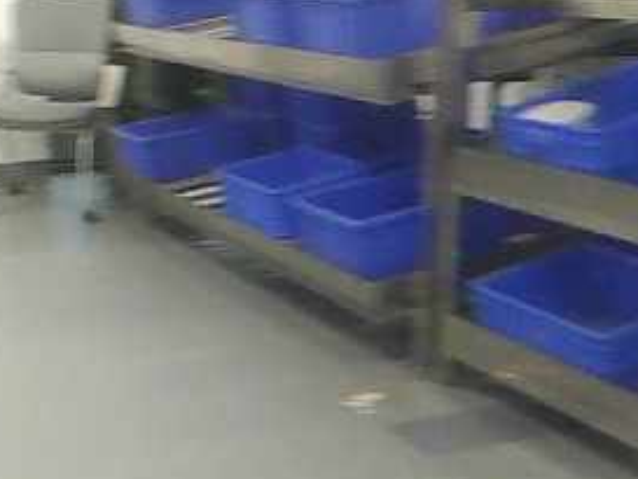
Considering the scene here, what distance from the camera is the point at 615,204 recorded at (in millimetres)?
2105

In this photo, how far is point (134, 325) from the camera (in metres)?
3.151

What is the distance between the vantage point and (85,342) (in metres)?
3.025

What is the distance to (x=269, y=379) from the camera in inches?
108.48

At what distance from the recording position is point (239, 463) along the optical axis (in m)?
2.356

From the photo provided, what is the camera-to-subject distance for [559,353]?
2319mm

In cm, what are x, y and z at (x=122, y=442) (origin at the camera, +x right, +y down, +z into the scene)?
(-41.8, 43.9, 244.1)

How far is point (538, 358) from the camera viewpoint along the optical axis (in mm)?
2388

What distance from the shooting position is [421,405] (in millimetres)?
2615

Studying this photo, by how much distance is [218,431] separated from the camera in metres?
2.496
